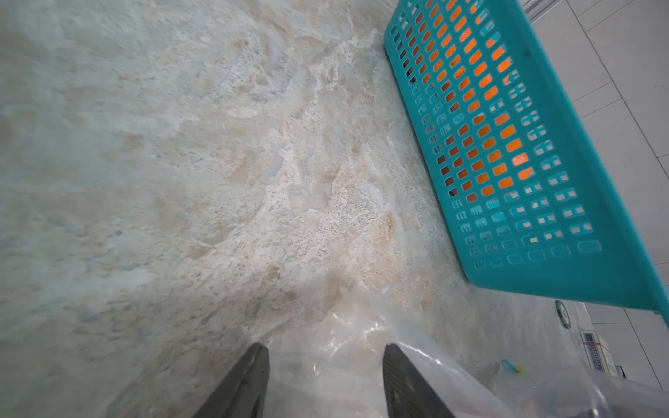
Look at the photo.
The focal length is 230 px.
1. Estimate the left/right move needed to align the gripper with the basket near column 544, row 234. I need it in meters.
right by 0.150
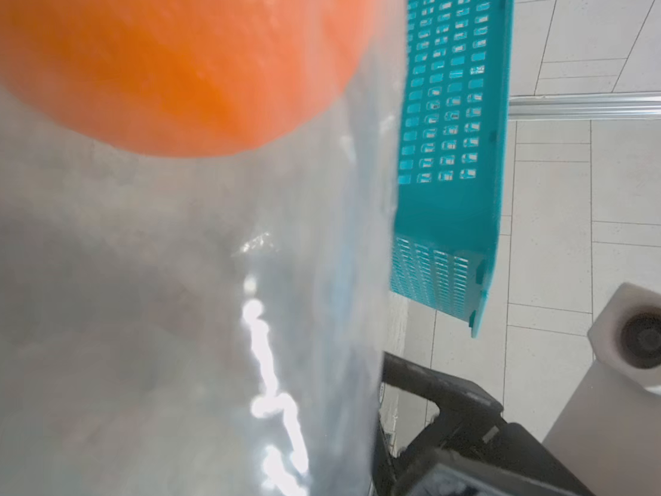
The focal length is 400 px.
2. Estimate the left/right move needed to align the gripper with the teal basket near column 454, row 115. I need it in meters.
right by 0.080
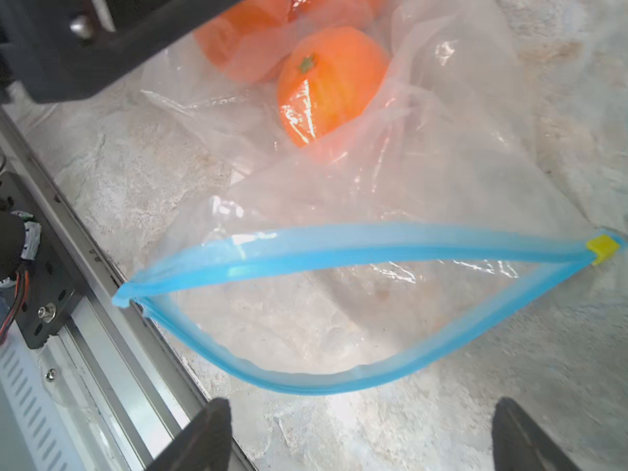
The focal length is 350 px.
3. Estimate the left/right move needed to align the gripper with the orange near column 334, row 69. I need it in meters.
left by 0.017
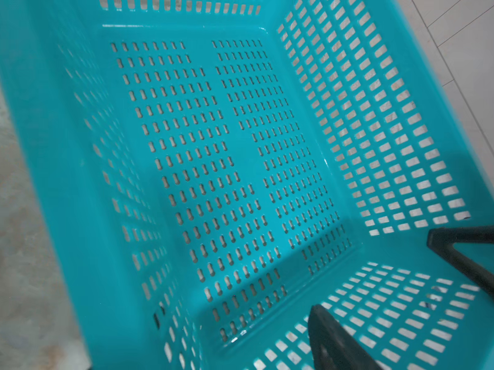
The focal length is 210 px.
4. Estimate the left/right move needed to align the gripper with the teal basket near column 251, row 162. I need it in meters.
right by 0.013
